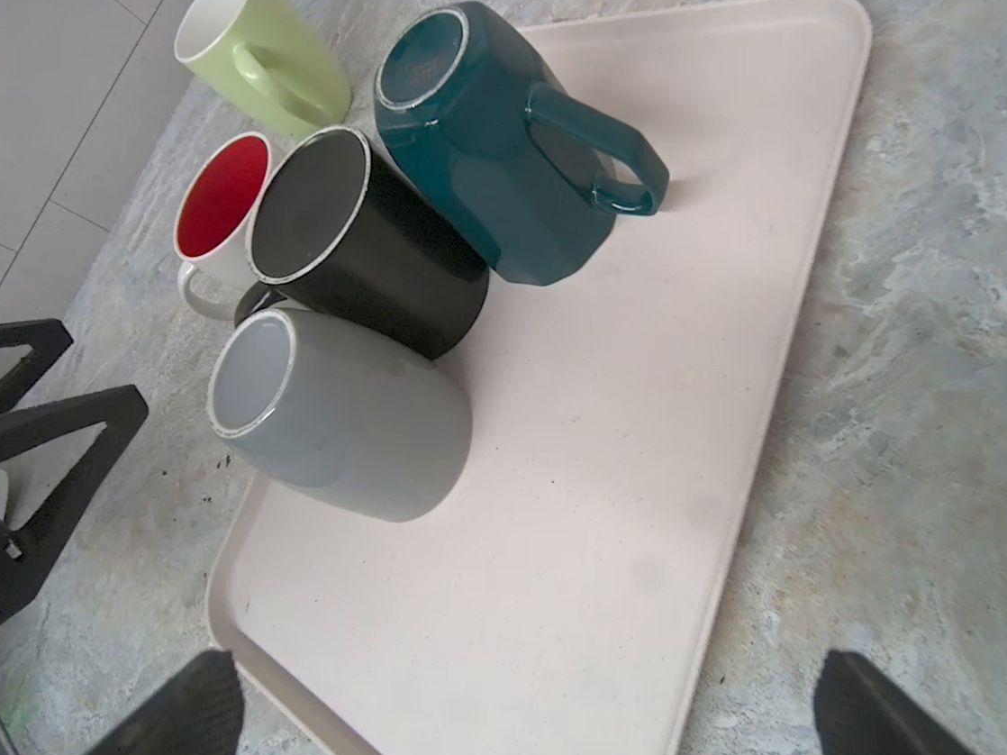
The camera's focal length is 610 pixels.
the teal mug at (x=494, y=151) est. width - 76 mm
